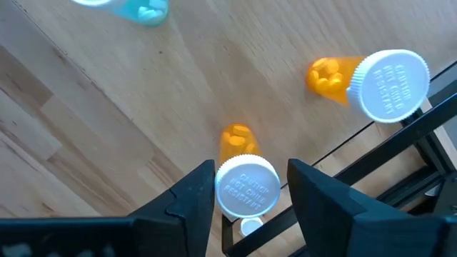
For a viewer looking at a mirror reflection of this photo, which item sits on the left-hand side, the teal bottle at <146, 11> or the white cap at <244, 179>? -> the white cap
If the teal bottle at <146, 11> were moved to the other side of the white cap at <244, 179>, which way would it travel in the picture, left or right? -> right
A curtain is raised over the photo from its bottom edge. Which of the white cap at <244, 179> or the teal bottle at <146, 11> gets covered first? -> the white cap
